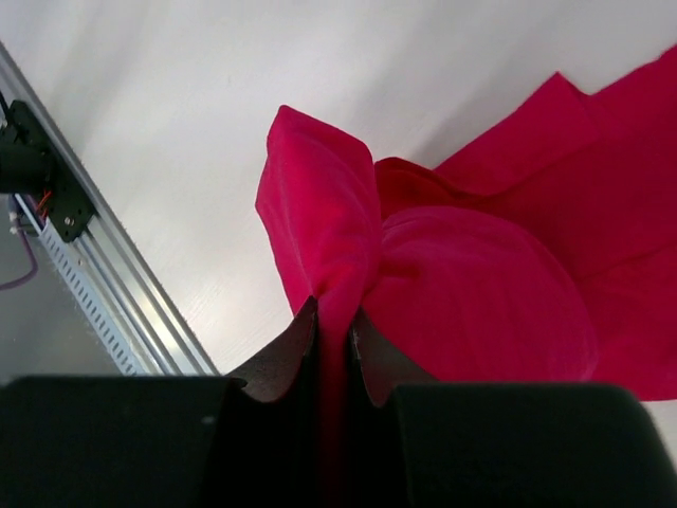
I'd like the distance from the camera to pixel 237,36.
38.3 cm.
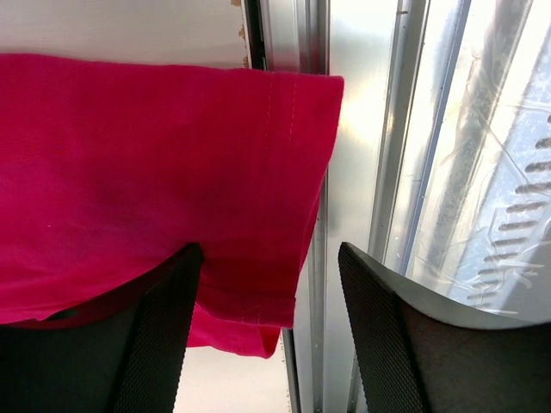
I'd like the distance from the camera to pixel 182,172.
11.8 cm.
